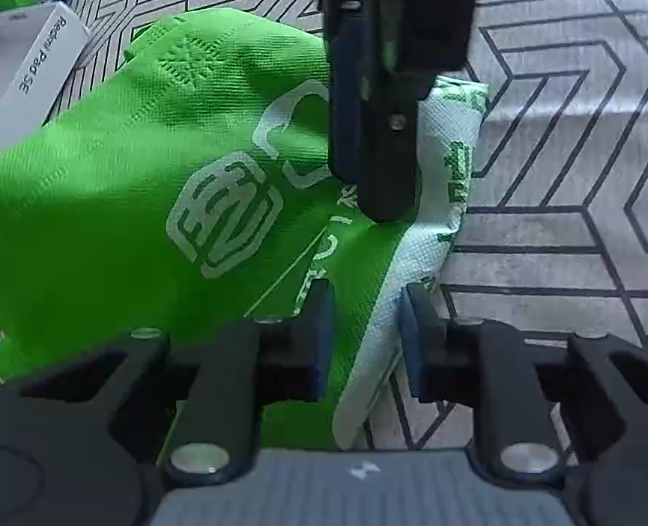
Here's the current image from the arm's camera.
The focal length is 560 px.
1. Distance between the surface at (106, 137) and the surface at (577, 305) please
(in meters) Leave out the unit.
0.168
2. Is the surface at (227, 52) or is the surface at (577, 305) the farther one from the camera?
surface at (227, 52)
3. Need the closer of the surface at (573, 206) and the surface at (121, 408) to the camera.
surface at (121, 408)
4. What distance separates the surface at (144, 164) from the surface at (573, 206)? (in meters) Leave out the unit.
0.146
